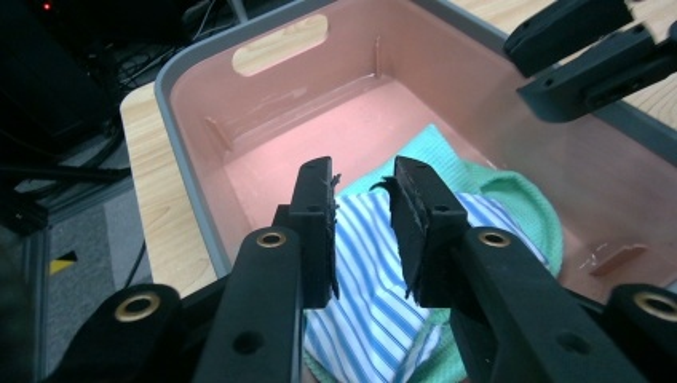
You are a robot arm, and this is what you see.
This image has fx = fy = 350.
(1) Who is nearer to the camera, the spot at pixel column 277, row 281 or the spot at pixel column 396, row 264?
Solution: the spot at pixel column 277, row 281
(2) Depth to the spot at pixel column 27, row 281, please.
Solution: 41 inches
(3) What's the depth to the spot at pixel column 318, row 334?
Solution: 7 inches
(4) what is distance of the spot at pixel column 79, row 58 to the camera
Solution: 51 inches
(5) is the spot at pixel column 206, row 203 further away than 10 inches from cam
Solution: nope
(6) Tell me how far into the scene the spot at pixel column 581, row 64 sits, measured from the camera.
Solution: 5 inches
